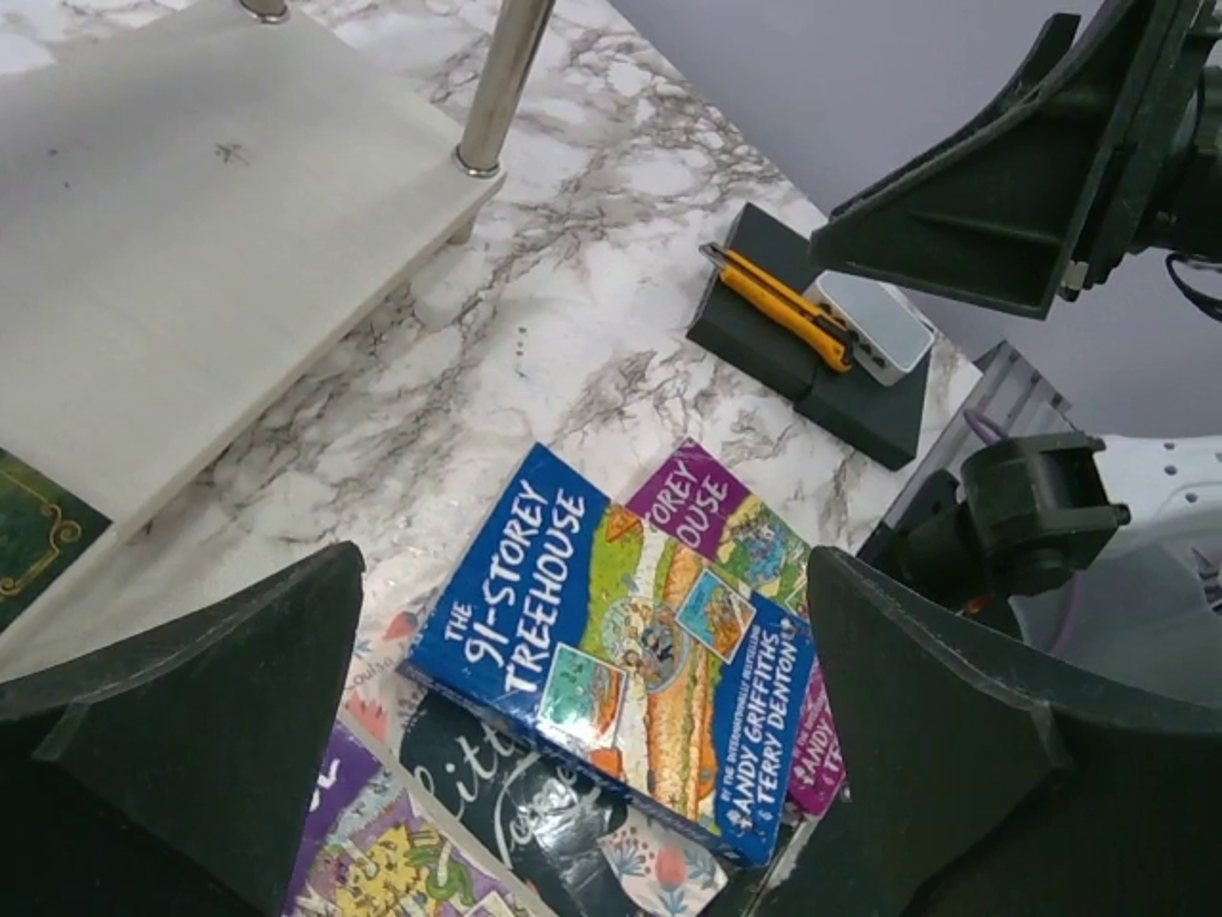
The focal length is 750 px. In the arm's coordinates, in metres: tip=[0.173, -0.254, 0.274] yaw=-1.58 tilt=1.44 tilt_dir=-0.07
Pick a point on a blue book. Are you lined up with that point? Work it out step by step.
Blue book: pixel (583, 631)
Where the gripper would land, going straight down: (397, 758)
Gap right in the image ~ 0.075 m
Gap up in the image ~ 0.061 m
Image right, in the arm's axes = (cos(yaw), sin(yaw)) = (cos(-1.58), sin(-1.58)) = (-0.009, -1.000)
Image up, in the arm's axes = (-sin(yaw), cos(yaw)) = (1.000, -0.009)
Move = gap right * image right + gap up * image up = 0.075 * (-0.009, -1.000) + 0.061 * (1.000, -0.009) = (0.060, -0.076) m
New position = tip + move = (0.173, -0.254) + (0.060, -0.076) = (0.233, -0.330) m
Length of the move = sqrt(0.060**2 + (-0.076)**2) = 0.097 m
Lined up (within 0.02 m)? 0.097 >= 0.02, so no
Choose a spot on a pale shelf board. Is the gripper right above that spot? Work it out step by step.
Pale shelf board: pixel (222, 186)
Where the gripper would land, going straight down: (397, 758)
Gap right in the image ~ -0.138 m
Gap up in the image ~ 0.268 m
Image right, in the arm's axes = (cos(yaw), sin(yaw)) = (cos(-1.58), sin(-1.58)) = (-0.009, -1.000)
Image up, in the arm's axes = (-sin(yaw), cos(yaw)) = (1.000, -0.009)
Move = gap right * image right + gap up * image up = -0.138 * (-0.009, -1.000) + 0.268 * (1.000, -0.009) = (0.269, 0.136) m
New position = tip + move = (0.173, -0.254) + (0.269, 0.136) = (0.442, -0.118) m
Length of the move = sqrt(0.269**2 + 0.136**2) = 0.301 m
Lined up (within 0.02 m)? 0.301 >= 0.02, so no
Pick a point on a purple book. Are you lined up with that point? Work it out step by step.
Purple book: pixel (694, 497)
Where the gripper would land, going straight down: (397, 758)
Gap right in the image ~ 0.157 m
Gap up in the image ~ 0.167 m
Image right, in the arm's axes = (cos(yaw), sin(yaw)) = (cos(-1.58), sin(-1.58)) = (-0.009, -1.000)
Image up, in the arm's axes = (-sin(yaw), cos(yaw)) = (1.000, -0.009)
Move = gap right * image right + gap up * image up = 0.157 * (-0.009, -1.000) + 0.167 * (1.000, -0.009) = (0.166, -0.159) m
New position = tip + move = (0.173, -0.254) + (0.166, -0.159) = (0.339, -0.413) m
Length of the move = sqrt(0.166**2 + (-0.159)**2) = 0.230 m
Lined up (within 0.02 m)? 0.230 >= 0.02, so no
